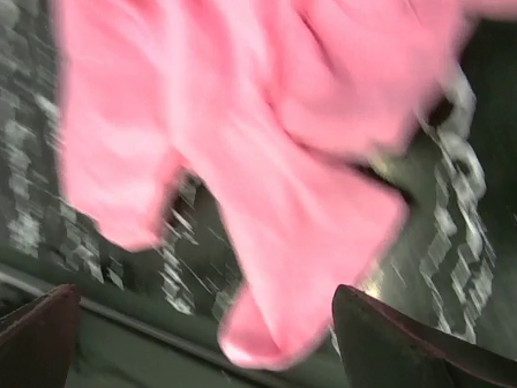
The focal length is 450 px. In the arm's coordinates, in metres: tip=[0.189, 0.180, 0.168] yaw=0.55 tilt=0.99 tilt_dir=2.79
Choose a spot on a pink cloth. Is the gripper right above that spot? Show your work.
Pink cloth: pixel (211, 65)
Going straight down, the gripper lands at: (390, 240)
Offset right in the image ~ -0.097 m
Offset up in the image ~ 0.104 m
Image right, in the arm's axes = (cos(yaw), sin(yaw)) = (cos(0.55), sin(0.55)) = (0.853, 0.523)
Image up, in the arm's axes = (-sin(yaw), cos(yaw)) = (-0.523, 0.853)
Move = offset right * image right + offset up * image up = -0.097 * (0.853, 0.523) + 0.104 * (-0.523, 0.853) = (-0.137, 0.038) m
Target = tip + move = (0.189, 0.180) + (-0.137, 0.038) = (0.052, 0.218) m
Length of the move = sqrt((-0.137)**2 + 0.038**2) = 0.142 m
Lined up (within 0.02 m)? 0.142 >= 0.02, so no
